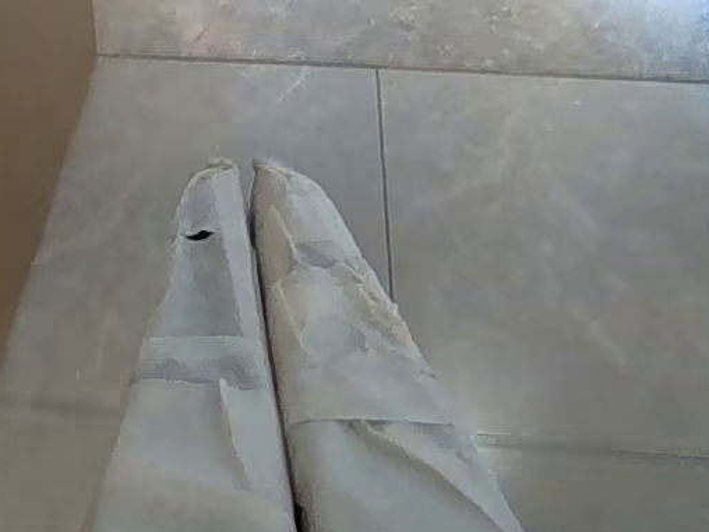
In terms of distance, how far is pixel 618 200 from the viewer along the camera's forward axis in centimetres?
118.3

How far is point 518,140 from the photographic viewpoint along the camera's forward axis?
1.248 m

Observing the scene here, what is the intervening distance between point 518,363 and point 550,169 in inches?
12.92

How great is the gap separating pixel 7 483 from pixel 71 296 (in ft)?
0.774

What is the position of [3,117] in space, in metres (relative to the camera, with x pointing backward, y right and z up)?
(-0.851, -0.348, 0.148)

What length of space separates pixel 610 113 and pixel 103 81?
0.696 meters

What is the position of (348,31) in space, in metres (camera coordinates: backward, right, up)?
(-1.393, -0.014, 0.357)

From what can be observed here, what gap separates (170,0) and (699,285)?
86.3cm

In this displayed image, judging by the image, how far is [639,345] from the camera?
1.024m

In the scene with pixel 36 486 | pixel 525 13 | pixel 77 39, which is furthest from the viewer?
pixel 525 13

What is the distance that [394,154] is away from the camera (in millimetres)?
1199

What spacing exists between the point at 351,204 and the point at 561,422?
353 millimetres

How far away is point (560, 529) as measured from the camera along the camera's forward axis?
2.817 feet

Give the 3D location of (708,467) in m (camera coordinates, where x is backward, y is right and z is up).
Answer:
(-0.926, 0.317, -0.185)

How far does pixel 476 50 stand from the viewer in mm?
1391

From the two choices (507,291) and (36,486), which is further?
(507,291)

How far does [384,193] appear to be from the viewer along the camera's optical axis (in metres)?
1.145

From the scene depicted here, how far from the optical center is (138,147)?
3.788 feet

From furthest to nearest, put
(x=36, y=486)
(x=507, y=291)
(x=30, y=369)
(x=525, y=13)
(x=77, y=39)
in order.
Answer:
(x=525, y=13), (x=77, y=39), (x=507, y=291), (x=30, y=369), (x=36, y=486)

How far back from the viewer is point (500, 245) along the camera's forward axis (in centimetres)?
110.4

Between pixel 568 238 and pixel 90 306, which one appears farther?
pixel 568 238

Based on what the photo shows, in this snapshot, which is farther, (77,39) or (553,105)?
(553,105)

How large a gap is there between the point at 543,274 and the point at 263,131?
0.397 m
